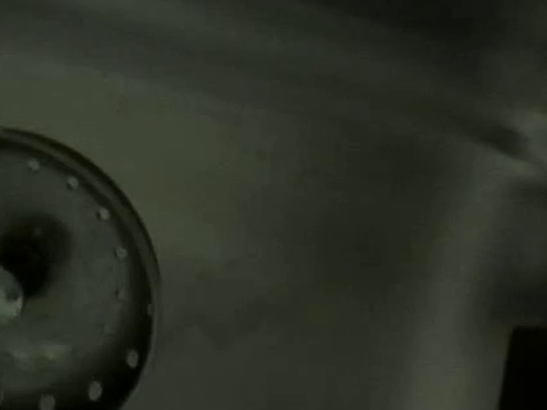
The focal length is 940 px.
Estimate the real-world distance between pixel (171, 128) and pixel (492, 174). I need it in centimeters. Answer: 13.1 cm
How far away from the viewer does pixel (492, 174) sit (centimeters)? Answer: 35.6 cm
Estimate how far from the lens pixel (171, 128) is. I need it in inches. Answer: 10.9 in
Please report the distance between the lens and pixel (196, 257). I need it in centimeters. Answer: 29.5 cm
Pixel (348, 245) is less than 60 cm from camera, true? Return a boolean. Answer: true
